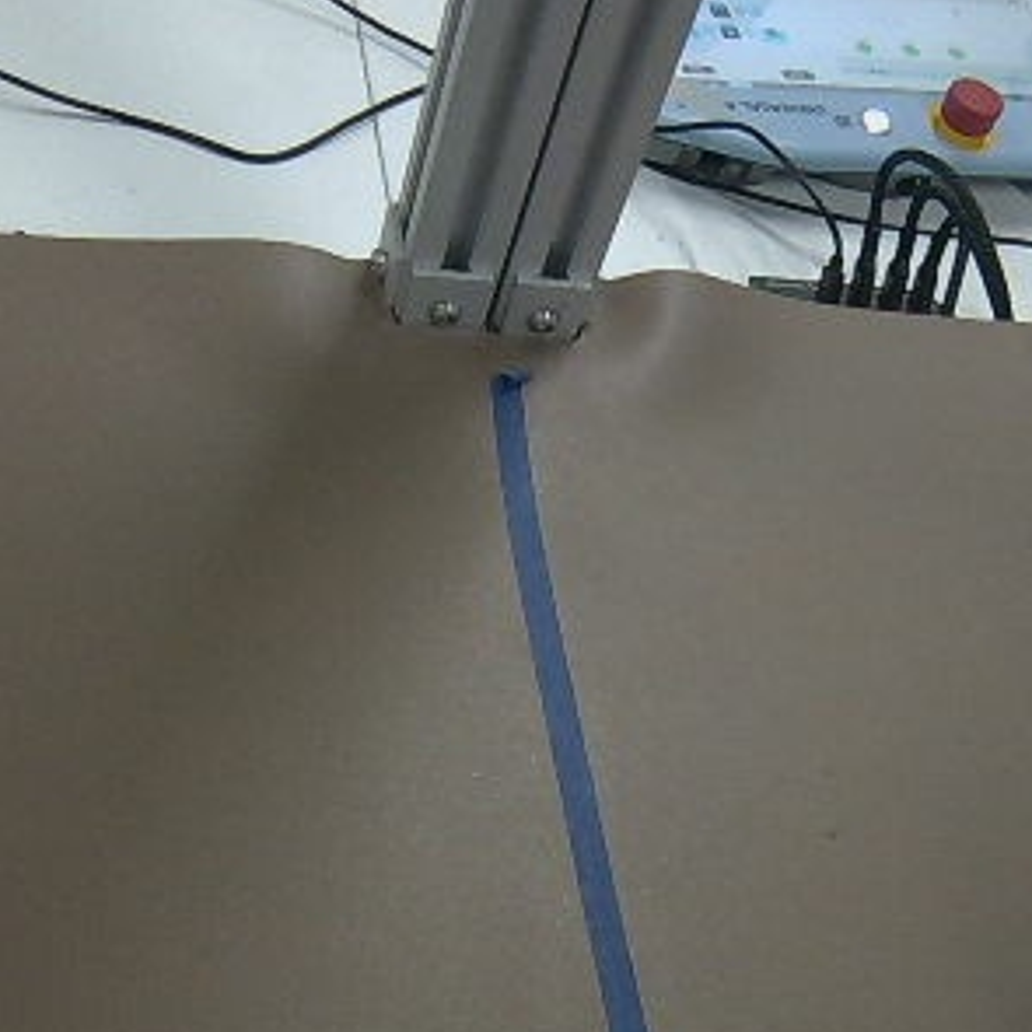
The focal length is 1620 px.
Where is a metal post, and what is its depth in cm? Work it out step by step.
Location: (519, 96)
Endpoints: (437, 48), (660, 108)
Size in pixels = √((660 - 437)² + (108 - 48)²) = 231 px
Physical size ≈ 6.5 cm
Depth = focal length × physical size / size in pixels = 1620 × 6.5 / 231 = 45.6 cm
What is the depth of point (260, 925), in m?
0.400
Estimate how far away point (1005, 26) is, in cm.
88.5
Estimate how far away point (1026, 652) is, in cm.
52.8
